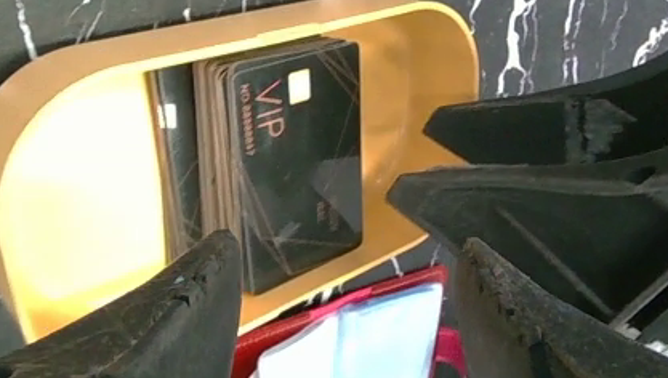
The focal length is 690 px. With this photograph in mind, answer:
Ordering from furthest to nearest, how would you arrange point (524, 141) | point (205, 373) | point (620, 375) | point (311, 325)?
point (311, 325), point (524, 141), point (205, 373), point (620, 375)

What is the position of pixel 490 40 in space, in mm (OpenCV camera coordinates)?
(81, -77, 352)

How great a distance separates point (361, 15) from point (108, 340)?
0.167 m

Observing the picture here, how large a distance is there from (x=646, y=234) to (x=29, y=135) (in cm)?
17.1

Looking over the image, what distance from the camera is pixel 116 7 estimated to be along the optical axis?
22.1 cm

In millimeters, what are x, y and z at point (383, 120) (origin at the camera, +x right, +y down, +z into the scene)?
(22, -30, 307)

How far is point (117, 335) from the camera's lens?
0.087 metres

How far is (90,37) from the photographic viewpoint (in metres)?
0.219

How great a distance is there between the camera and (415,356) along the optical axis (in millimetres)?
378

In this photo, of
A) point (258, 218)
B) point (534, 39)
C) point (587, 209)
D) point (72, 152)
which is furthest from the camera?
point (534, 39)

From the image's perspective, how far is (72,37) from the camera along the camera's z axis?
0.216m

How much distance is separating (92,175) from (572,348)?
188 millimetres

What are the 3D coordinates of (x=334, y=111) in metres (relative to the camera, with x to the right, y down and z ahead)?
(0.000, -0.028, 0.251)

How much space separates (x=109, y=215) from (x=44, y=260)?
2.5 centimetres

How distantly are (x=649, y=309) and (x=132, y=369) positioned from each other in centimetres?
17.4

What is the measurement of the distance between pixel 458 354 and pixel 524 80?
0.167m

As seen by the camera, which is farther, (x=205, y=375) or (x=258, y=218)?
(x=258, y=218)

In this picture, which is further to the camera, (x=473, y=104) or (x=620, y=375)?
(x=473, y=104)

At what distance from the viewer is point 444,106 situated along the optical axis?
0.275 meters

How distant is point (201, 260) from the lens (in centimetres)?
11.9

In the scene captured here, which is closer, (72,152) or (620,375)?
(620,375)

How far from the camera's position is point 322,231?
267 millimetres

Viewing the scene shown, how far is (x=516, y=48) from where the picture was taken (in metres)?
0.368
